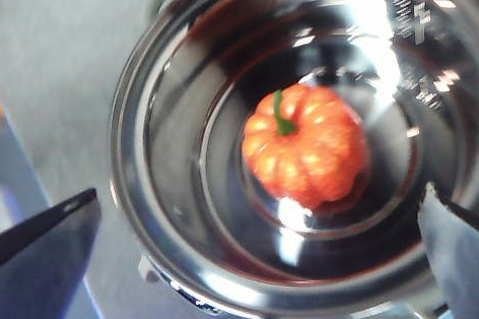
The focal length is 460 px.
Determine the left-right offset of the pumpkin from the fingertips. Use centimeters.

2.6cm right

Give the along-axis distance from the fingertip plane to the pumpkin. Use centimeters.

13.2cm

